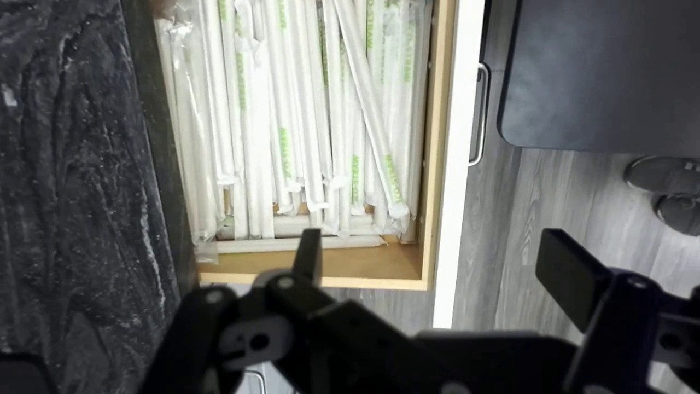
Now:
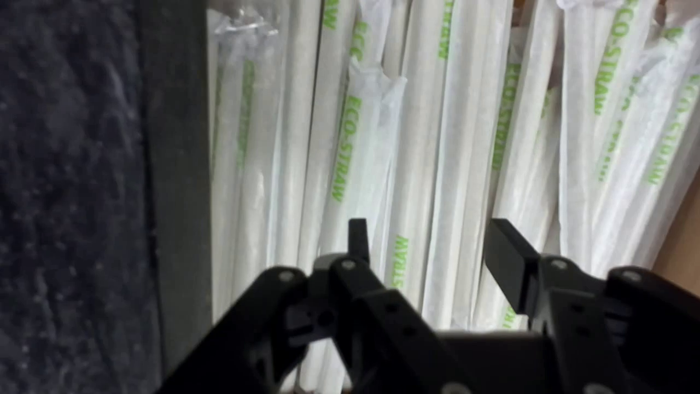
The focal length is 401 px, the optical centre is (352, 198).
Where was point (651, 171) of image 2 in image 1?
[405, 75]
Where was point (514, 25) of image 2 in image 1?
[318, 6]
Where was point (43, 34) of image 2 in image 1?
[98, 36]
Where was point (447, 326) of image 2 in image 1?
[320, 181]
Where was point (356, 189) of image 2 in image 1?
[253, 103]
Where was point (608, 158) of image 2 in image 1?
[382, 71]
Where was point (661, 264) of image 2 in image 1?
[425, 125]
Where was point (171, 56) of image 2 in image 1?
[140, 39]
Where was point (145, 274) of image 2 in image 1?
[142, 119]
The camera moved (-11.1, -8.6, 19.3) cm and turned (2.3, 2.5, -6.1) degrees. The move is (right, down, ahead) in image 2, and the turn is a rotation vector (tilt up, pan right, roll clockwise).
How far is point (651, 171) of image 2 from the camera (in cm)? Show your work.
In image 1: (405, 75)
Lens distortion: small
With the camera's turn undone = (405, 75) rotated by (-2.3, -2.5, 6.1) degrees = (399, 98)
Disparity in x = 399 - 651 = -252 px
Pixels from centre = 399 - 352 = 47 px
Depth = (focal length · move right - pixels from centre · move ahead) / disparity = (401 · (-11.1) - 47 · 19.3) / (-252) = (-4451.1 - 907.1) / (-252) = -5358.2 / (-252) = 21.3 cm
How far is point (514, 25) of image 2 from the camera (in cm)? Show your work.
In image 1: (318, 6)
Lens distortion: small
With the camera's turn undone = (318, 6) rotated by (-2.3, -2.5, 6.1) degrees = (321, 21)
Disparity in x = 321 - 514 = -193 px
Pixels from centre = 321 - 352 = -31 px
Depth = (focal length · move right - pixels from centre · move ahead) / disparity = (401 · (-11.1) - (-31) · 19.3) / (-193) = (-4451.1 - (-598.3)) / (-193) = -3852.8 / (-193) = 20.0 cm
